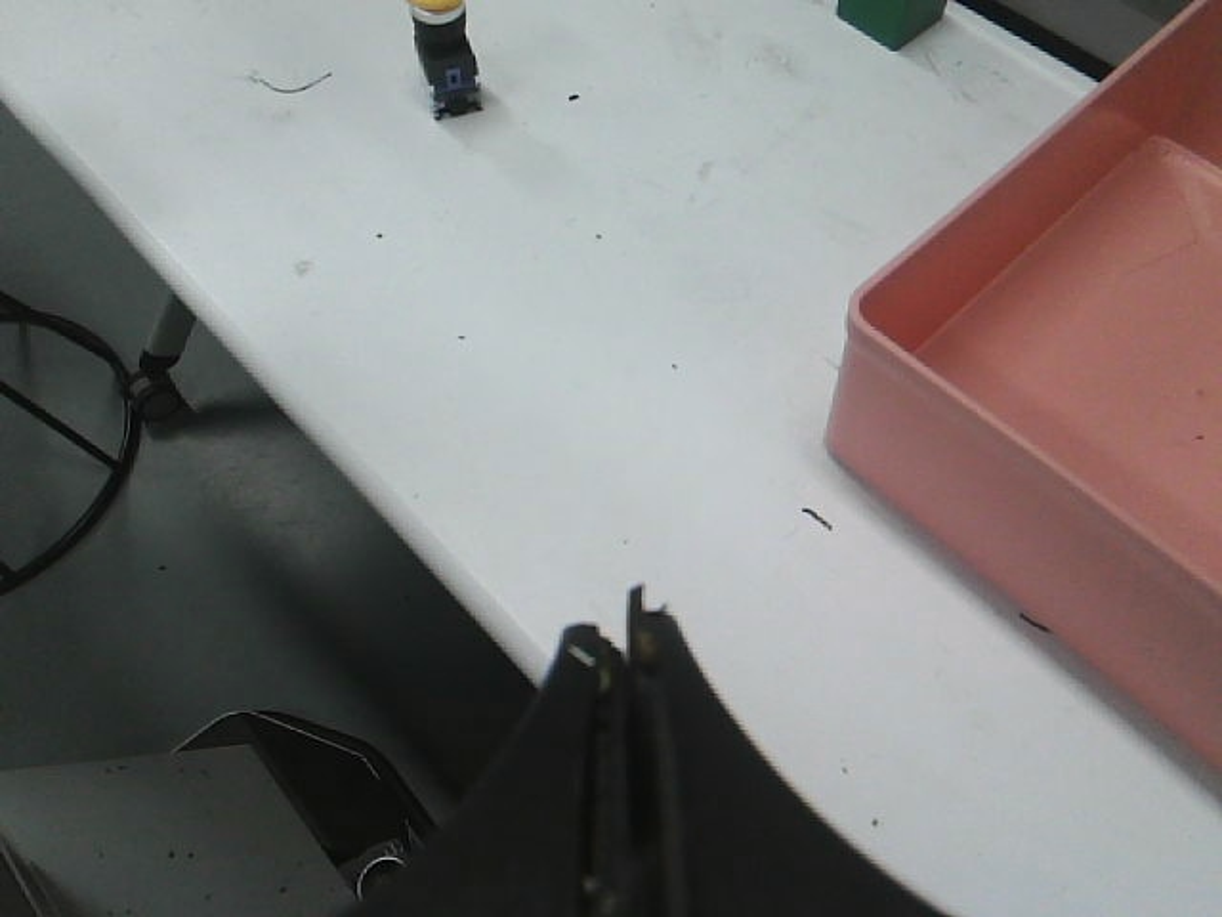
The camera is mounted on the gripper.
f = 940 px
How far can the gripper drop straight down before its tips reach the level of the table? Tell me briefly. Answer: The drop is 26.7 centimeters.
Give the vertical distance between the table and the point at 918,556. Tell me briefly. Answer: Its height is 0.0 centimeters.
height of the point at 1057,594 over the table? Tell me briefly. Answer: Its height is 3.5 centimeters.
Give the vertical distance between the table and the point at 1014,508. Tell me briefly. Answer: Its height is 6.7 centimeters.
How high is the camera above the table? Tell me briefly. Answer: The camera is at 38.4 centimeters.
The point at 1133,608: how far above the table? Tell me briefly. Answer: It's 6.1 centimeters up.
